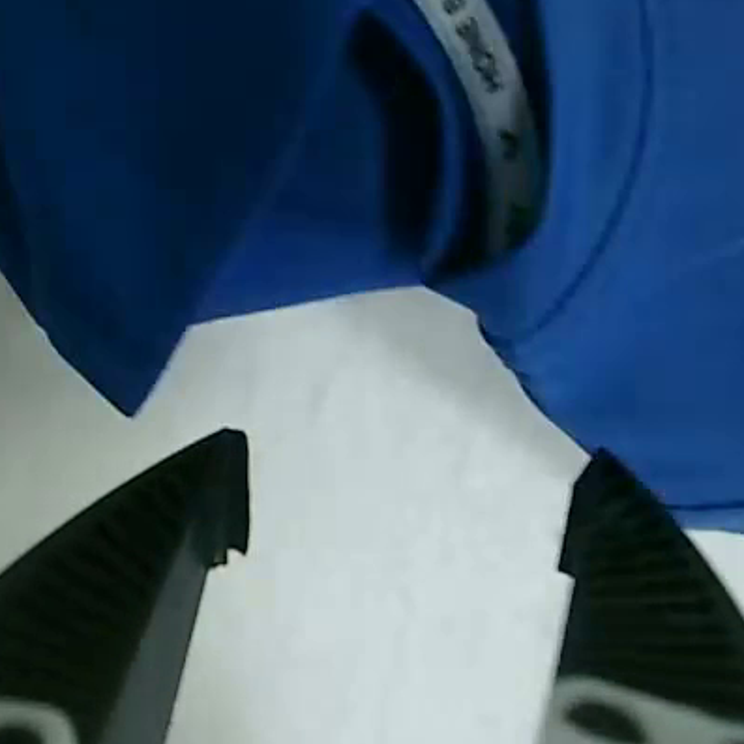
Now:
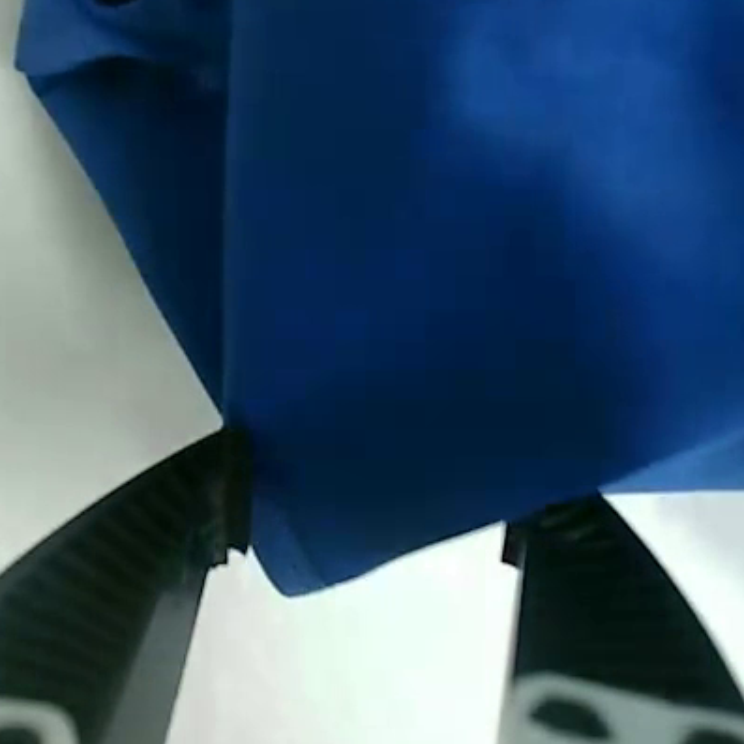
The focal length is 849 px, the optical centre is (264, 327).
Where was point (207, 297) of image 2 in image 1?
[12, 181]
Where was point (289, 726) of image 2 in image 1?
hidden
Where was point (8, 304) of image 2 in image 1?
out of view
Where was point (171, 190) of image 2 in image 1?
out of view
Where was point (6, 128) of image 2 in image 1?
out of view
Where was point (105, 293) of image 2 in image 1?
out of view
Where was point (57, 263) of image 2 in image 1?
out of view
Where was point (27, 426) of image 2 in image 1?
out of view
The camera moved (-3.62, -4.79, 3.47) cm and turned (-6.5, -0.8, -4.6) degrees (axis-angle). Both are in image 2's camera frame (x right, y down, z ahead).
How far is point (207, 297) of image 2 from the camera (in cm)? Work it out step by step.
Match in image 1: (12, 181)
Lens distortion: small
Without the rotation = (12, 181) rotated by (6.5, 0.8, 4.6) degrees = (35, 60)
Parallax in y = 60 − 297 = -237 px
Pixels from centre = 60 − 327 = -267 px
Depth = (focal length × move down − pixels from centre × move ahead) / parallax = (849 × (-4.79) − (-267) × 3.47) / (-237) = (-4066.71 − (-926.49)) / (-237) = -3140.22 / (-237) = 13.2 cm
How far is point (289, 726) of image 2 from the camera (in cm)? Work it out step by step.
Match in image 1: hidden, so can't triangulate
Depth by eye ≈ 16.9 cm
